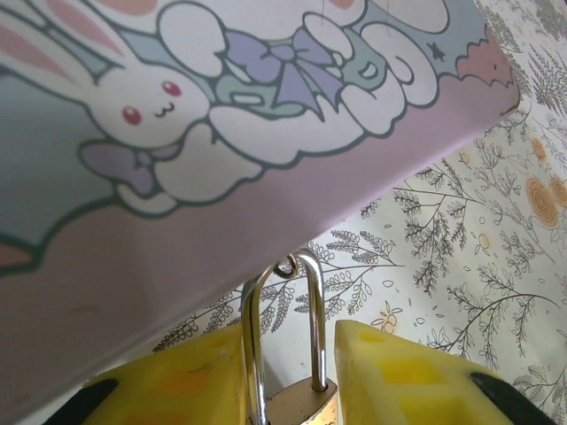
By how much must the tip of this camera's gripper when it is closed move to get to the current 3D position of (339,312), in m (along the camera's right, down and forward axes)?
(0.019, 0.005, 0.041)

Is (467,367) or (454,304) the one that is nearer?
(467,367)

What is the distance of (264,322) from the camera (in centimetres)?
11.8

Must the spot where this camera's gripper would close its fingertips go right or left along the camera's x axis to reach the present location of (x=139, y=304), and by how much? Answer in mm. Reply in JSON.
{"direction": "left", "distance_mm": 16}

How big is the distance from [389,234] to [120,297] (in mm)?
145

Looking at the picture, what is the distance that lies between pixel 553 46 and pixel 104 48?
52.1cm

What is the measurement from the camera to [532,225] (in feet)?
0.779

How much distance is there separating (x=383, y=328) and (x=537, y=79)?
33.8 centimetres

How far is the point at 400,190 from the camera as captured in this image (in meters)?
0.176

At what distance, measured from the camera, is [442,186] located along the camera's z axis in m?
0.197

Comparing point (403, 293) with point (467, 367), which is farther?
point (403, 293)

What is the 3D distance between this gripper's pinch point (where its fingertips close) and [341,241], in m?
0.061

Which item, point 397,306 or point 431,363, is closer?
point 431,363

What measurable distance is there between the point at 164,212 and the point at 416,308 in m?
0.146

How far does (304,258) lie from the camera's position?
8.5 centimetres

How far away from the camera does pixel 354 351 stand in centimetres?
7.3

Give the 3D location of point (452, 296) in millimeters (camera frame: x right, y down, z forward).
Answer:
(83, 42, 171)

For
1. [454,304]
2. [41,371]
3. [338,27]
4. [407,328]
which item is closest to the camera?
[41,371]

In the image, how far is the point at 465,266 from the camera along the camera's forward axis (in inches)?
7.25

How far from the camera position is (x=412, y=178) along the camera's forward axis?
18.5 centimetres

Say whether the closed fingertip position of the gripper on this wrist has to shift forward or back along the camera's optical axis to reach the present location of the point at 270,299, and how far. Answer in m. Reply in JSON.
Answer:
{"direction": "forward", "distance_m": 0.028}

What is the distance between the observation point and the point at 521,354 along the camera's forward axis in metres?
0.185

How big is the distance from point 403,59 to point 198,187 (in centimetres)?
5.6

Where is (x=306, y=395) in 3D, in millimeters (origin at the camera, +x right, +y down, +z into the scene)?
(6, 52, 98)

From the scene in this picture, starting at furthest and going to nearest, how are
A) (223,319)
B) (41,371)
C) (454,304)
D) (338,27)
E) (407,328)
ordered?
1. (454,304)
2. (407,328)
3. (223,319)
4. (338,27)
5. (41,371)

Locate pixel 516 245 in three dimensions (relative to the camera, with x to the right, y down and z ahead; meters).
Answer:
(0.146, 0.021, 0.218)

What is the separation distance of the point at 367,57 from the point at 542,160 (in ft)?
0.954
